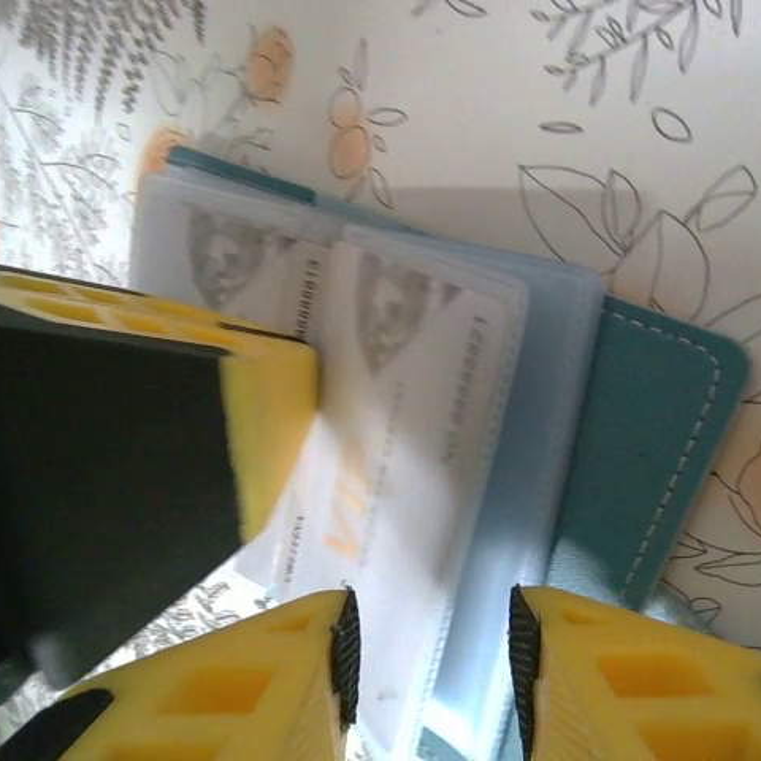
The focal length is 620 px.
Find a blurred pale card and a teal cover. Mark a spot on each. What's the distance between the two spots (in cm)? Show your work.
Blurred pale card: at (392, 460), depth ≈ 11.9 cm
Teal cover: at (653, 460), depth ≈ 9.8 cm
Gap across the image ≈ 4.3 cm
Depth gap = 11.9 - 9.8 = 2.1 cm
Straight-line distance = sqrt(gap across the image^2 + depth gap^2) = sqrt(4.3^2 + 2.1^2) = 4.8 cm
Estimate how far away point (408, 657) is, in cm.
12.2
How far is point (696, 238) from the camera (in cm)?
9.3
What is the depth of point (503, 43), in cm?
11.2
